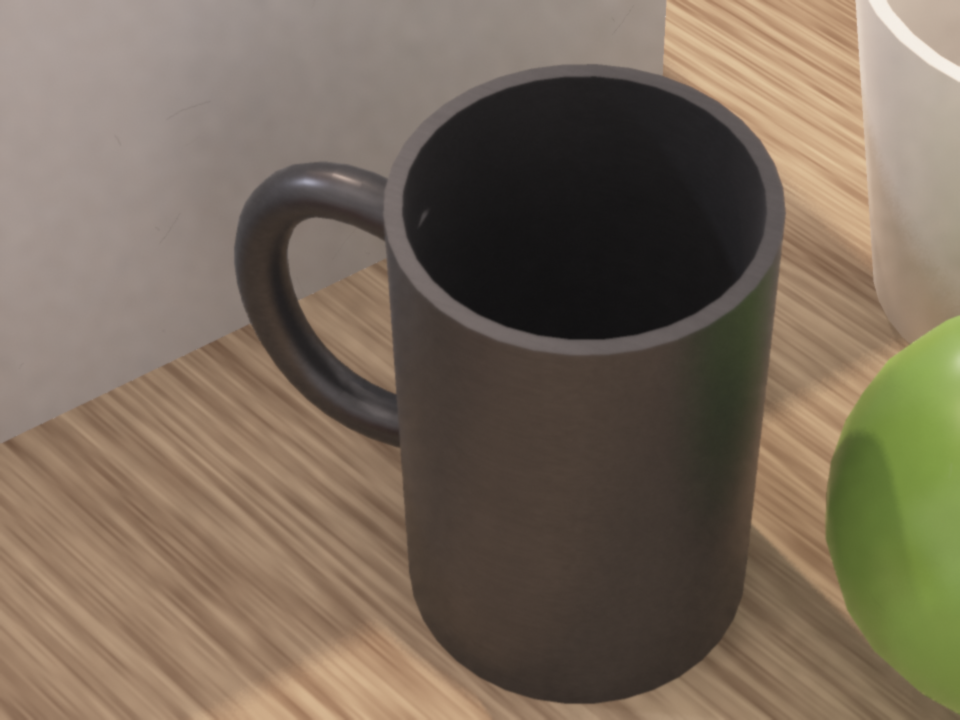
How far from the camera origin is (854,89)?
55.7 cm

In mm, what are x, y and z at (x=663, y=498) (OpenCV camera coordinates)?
(31, 23, 409)

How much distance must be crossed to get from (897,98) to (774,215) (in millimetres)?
68

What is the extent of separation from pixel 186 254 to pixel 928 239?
0.147 m

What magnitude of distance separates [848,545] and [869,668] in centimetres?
4.3

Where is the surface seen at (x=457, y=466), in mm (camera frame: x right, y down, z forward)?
(-4, 18, 411)

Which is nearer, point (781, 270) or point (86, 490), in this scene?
point (86, 490)

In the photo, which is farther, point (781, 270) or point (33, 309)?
point (781, 270)

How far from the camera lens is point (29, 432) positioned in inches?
19.58

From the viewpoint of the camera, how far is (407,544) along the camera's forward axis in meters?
0.464

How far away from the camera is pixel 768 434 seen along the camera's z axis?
493 mm

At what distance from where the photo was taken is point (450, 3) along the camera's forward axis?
484 millimetres

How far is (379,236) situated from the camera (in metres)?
0.420

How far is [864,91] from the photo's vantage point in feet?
1.545

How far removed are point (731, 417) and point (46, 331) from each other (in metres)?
0.149

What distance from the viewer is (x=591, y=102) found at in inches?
16.57

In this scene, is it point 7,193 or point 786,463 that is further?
point 786,463

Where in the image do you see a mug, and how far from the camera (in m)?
(547, 441), 0.394 m
